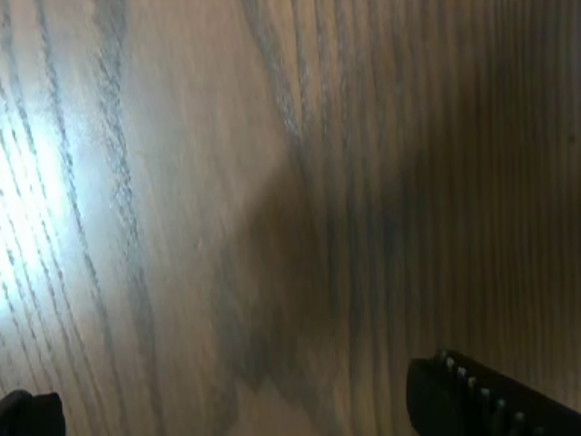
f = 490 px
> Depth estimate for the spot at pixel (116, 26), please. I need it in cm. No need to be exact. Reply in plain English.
Approximately 16 cm.
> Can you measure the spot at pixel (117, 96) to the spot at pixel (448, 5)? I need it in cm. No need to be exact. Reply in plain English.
I get 12 cm.
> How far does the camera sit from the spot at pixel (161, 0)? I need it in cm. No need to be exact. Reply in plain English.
I'd say 16 cm.
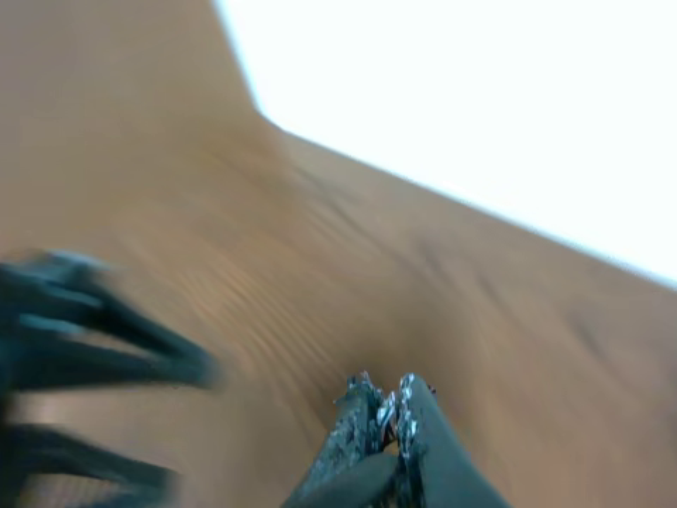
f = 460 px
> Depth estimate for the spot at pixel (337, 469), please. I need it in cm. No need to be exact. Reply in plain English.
Approximately 6 cm.
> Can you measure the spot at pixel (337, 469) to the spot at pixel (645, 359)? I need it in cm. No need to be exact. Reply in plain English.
I get 42 cm.
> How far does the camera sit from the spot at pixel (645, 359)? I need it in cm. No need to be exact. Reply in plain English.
I'd say 38 cm.
